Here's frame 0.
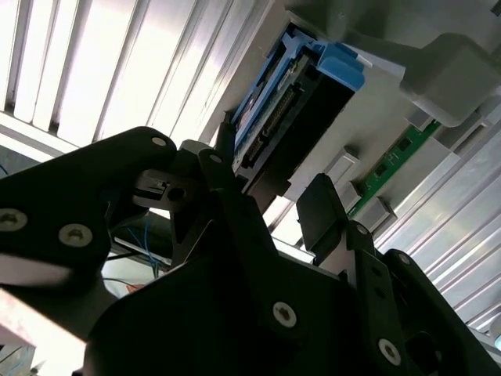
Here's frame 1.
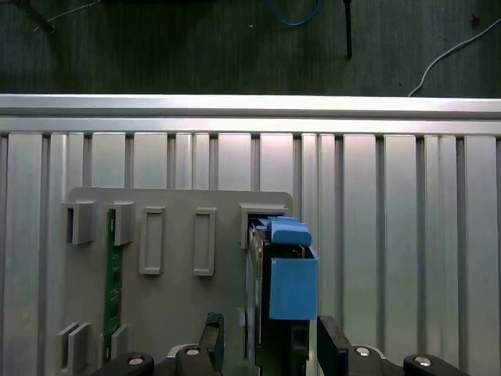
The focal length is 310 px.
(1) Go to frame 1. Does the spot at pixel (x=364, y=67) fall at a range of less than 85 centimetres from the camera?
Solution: no
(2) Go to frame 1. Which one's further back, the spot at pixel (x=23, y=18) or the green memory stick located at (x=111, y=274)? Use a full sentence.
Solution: Of the two, the spot at pixel (x=23, y=18) and the green memory stick located at (x=111, y=274), the farther is the spot at pixel (x=23, y=18).
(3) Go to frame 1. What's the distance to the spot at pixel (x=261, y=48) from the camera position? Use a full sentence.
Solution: The distance from the camera to the spot at pixel (x=261, y=48) comes out to 113.8 centimetres.
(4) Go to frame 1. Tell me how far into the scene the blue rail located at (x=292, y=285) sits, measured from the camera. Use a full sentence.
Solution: The camera is separated from the blue rail located at (x=292, y=285) by 13.1 centimetres.
